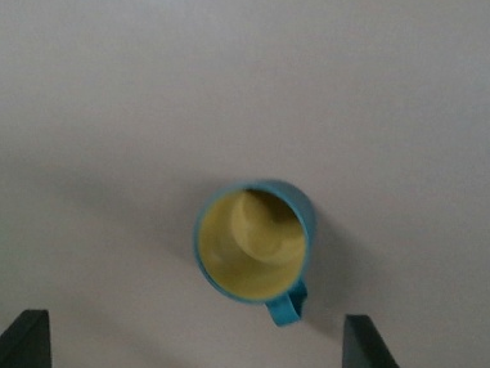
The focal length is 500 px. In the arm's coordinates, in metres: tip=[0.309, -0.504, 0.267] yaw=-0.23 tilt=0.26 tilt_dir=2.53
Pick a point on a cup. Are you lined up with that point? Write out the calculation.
Cup: at (255, 229)
Spot straight below the gripper: (294, 225)
Gap right in the picture: about -0.034 m
Gap up in the picture: about -0.004 m
Picture right, in the arm's axes = (cos(yaw), sin(yaw)) = (cos(-0.23), sin(-0.23)) = (0.974, -0.228)
Picture up, in the arm's axes = (-sin(yaw), cos(yaw)) = (0.228, 0.974)
Move = gap right * picture right + gap up * picture up = -0.034 * (0.974, -0.228) + (-0.004) * (0.228, 0.974) = (-0.034, 0.004) m
New position = tip + move = (0.309, -0.504) + (-0.034, 0.004) = (0.275, -0.500) m
Distance to move = sqrt((-0.034)^2 + 0.004^2) = 0.034 m
Lined up (within 0.02 m)? 0.034 >= 0.02, so no
